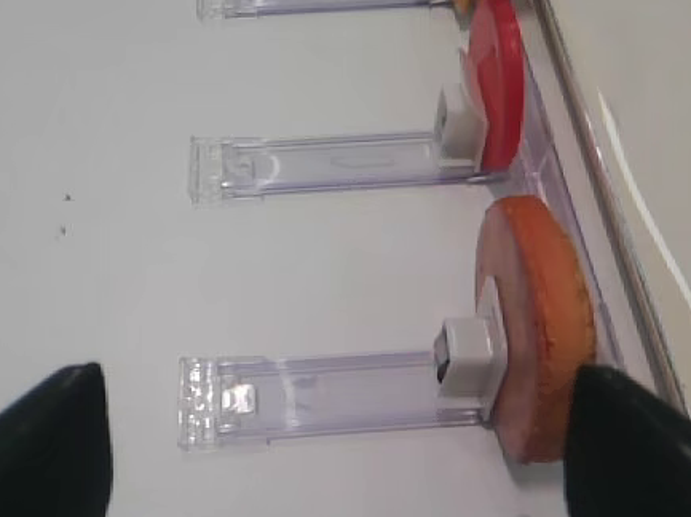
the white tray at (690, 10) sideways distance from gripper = 0.216 metres right
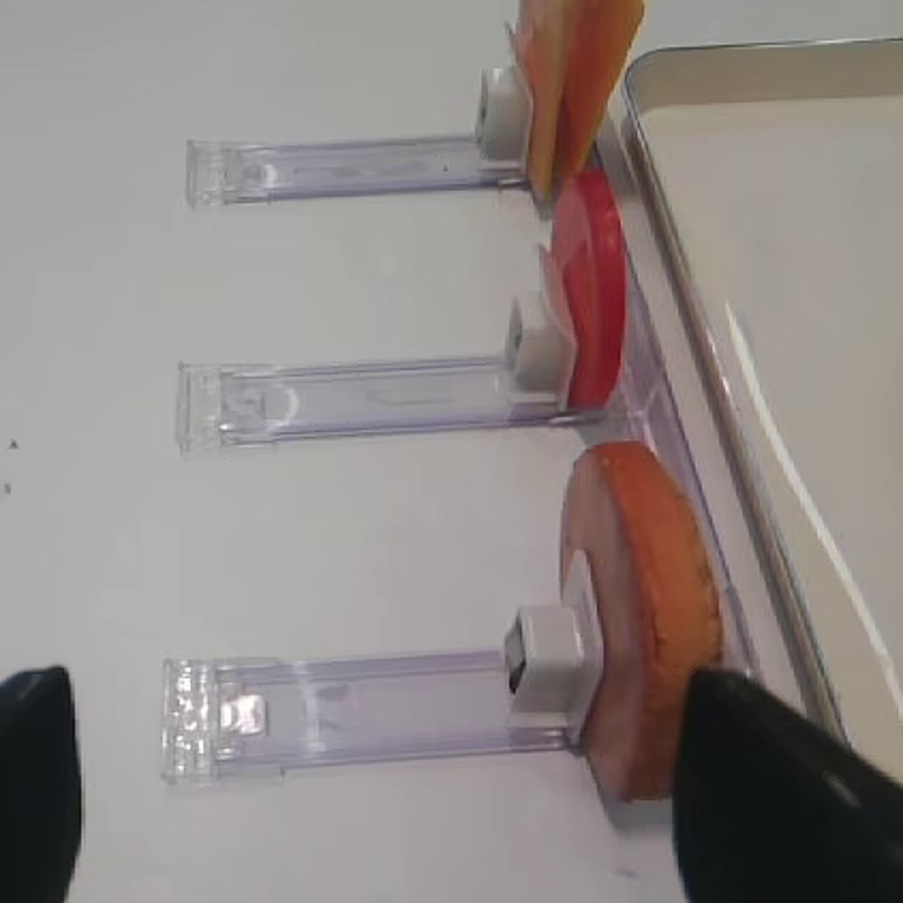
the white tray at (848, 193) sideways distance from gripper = 0.216 metres right
